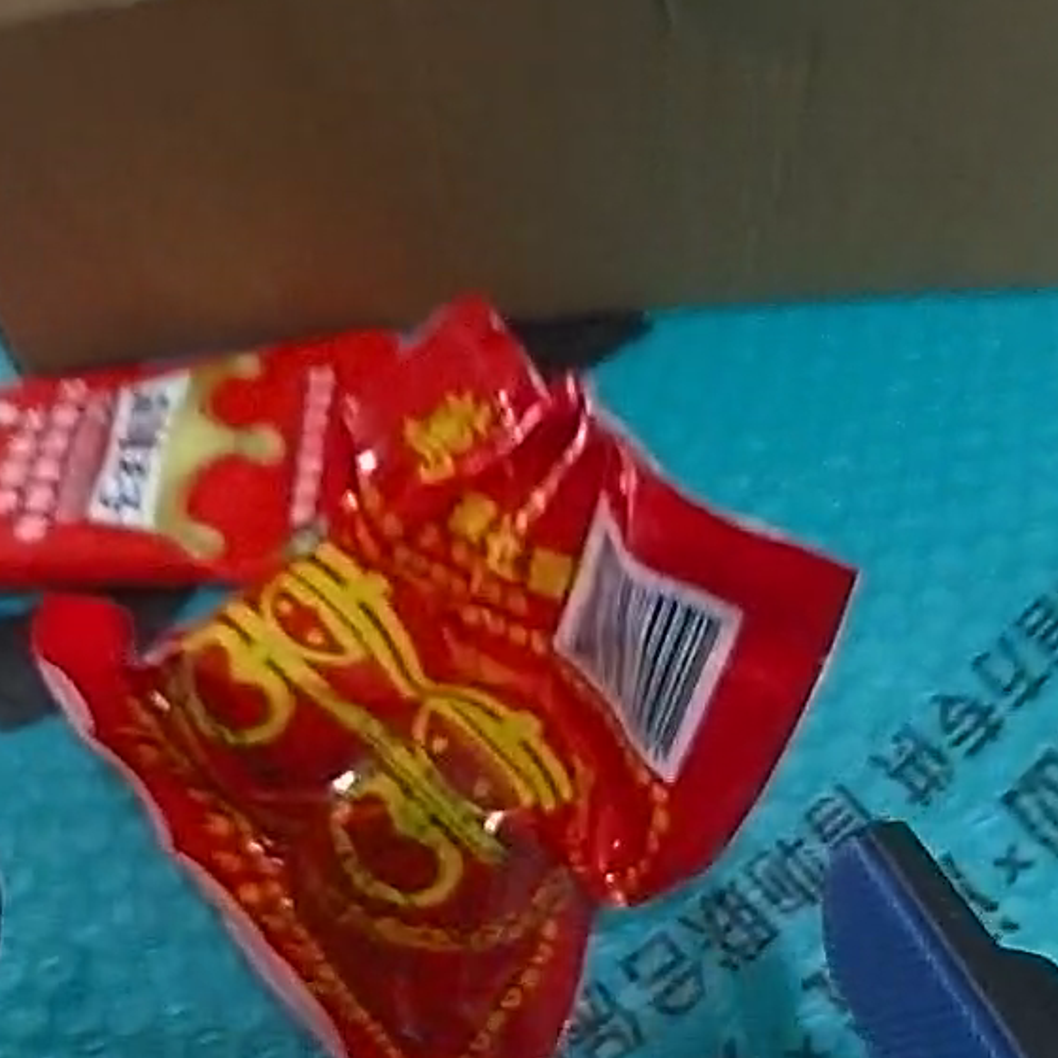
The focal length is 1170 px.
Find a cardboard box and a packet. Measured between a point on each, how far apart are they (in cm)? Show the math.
Cardboard box: at (904, 97), depth ≈ 17.5 cm
Packet: at (514, 701), depth ≈ 14.8 cm
Difference across the image ≈ 11.6 cm
Depth difference = 17.5 − 14.8 = 2.7 cm
Straight-line distance = √(difference across the image² + depth difference²) = √(11.6² + 2.7²) = 11.9 cm
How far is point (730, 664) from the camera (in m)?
0.12
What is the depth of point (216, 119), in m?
0.19
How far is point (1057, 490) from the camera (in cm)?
17.9
